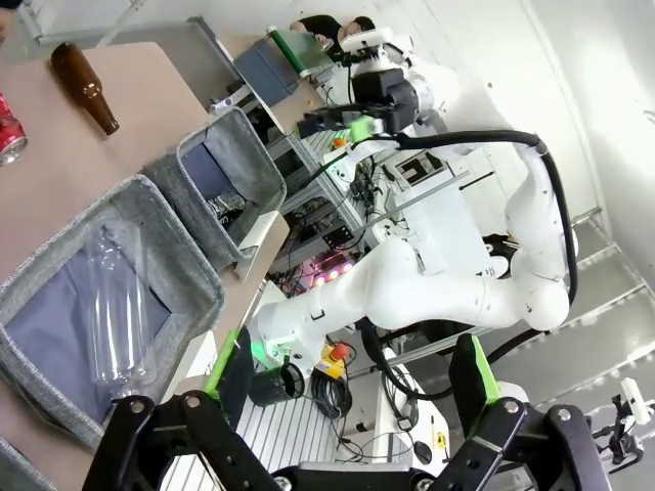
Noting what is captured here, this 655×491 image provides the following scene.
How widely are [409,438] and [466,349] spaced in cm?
111.6

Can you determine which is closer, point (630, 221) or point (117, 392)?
point (117, 392)

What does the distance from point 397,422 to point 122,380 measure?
927 millimetres

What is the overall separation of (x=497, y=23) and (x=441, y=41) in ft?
1.728

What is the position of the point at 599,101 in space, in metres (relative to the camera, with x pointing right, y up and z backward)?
(2.033, 1.253, -2.133)

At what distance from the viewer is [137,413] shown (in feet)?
0.283

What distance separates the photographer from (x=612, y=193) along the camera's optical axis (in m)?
2.565

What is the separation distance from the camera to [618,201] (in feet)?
8.167

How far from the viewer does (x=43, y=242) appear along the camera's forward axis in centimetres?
35.2

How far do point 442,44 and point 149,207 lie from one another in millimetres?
3036

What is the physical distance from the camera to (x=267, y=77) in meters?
1.496

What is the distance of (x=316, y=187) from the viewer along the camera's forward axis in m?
1.818

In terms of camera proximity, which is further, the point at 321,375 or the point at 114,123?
the point at 321,375

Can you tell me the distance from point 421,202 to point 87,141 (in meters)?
1.700

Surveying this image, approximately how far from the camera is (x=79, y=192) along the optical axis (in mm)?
436

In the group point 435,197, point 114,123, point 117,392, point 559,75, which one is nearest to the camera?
point 117,392

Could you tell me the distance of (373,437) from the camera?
979 mm

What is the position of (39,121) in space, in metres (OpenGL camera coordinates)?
(-0.440, 0.214, -0.394)

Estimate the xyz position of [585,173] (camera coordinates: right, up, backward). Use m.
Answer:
(2.409, 0.875, -2.909)

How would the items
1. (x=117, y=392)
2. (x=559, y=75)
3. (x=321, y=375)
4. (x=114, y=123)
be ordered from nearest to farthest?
(x=117, y=392) → (x=114, y=123) → (x=321, y=375) → (x=559, y=75)

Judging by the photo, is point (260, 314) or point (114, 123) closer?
point (114, 123)

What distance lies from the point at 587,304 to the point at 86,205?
128.73 inches

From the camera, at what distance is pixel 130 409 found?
87 mm
